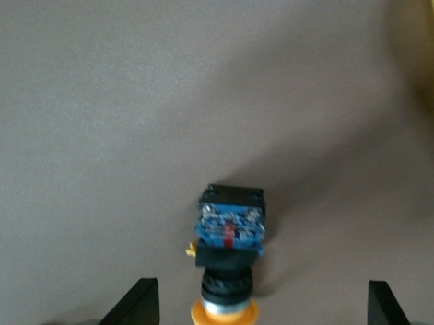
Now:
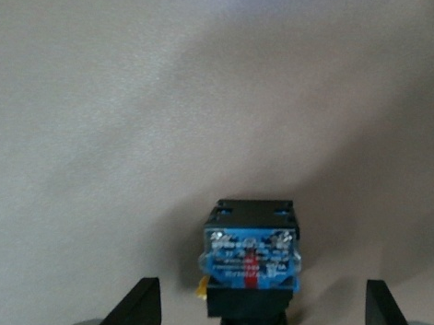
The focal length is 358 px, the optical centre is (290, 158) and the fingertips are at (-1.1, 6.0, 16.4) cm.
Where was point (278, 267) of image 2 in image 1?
[248, 234]
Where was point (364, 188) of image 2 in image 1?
[314, 184]
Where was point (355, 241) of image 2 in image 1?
[306, 223]
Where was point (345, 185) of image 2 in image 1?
[301, 181]
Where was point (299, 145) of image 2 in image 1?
[270, 149]
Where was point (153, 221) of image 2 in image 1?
[158, 196]
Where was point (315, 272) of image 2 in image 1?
[275, 242]
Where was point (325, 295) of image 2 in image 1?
[282, 260]
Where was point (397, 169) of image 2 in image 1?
[339, 173]
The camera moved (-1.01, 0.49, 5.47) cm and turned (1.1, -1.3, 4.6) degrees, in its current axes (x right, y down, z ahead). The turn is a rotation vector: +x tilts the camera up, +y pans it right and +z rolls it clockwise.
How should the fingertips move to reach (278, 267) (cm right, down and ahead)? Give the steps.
In image 1: (248, 234)
Lens distortion: small
Without the rotation = (248, 234) rotated by (-1.1, 1.3, -4.6) degrees = (263, 244)
Disparity in y = 244 - 267 = -23 px
Pixels from centre = 244 - 158 = 86 px
Depth = (focal length * move down - pixels from centre * move ahead) / disparity = (358 * 0.49 - 86 * 5.47) / (-23) = (175.42 - 470.42) / (-23) = -295 / (-23) = 12.8 cm
Right of the camera = (x - centre x) * depth / focal length = (278 - 290) * 12.8 / 358 = -0.4 cm
Down from the camera = (y - centre y) * depth / focal length = (267 - 158) * 12.8 / 358 = 3.9 cm
From the fingertips = (right, down, depth) - fingertips = (-0.4, 3.9, 12.8) - (-1.1, 6.0, 16.4) = (0.7, -2.1, -3.6) cm
Between the fingers? no
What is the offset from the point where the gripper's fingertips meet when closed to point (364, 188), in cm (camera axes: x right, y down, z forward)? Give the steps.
In image 1: (314, 184)
Lens distortion: small
Without the rotation = (314, 184) rotated by (-1.1, 1.3, -4.6) degrees = (325, 189)
Disparity in x = 325 - 364 = -39 px
Pixels from centre = 325 - 290 = 35 px
Depth = (focal length * move right - pixels from centre * move ahead) / disparity = (358 * (-1.01) - 35 * 5.47) / (-39) = (-361.58 - 191.45) / (-39) = -553.03 / (-39) = 14.2 cm
Right of the camera = (x - centre x) * depth / focal length = (364 - 290) * 14.2 / 358 = 2.9 cm
Down from the camera = (y - centre y) * depth / focal length = (188 - 158) * 14.2 / 358 = 1.2 cm
From the fingertips = (right, down, depth) - fingertips = (2.9, 1.2, 14.2) - (-1.1, 6.0, 16.4) = (4.0, -4.8, -2.2) cm
Between the fingers? no
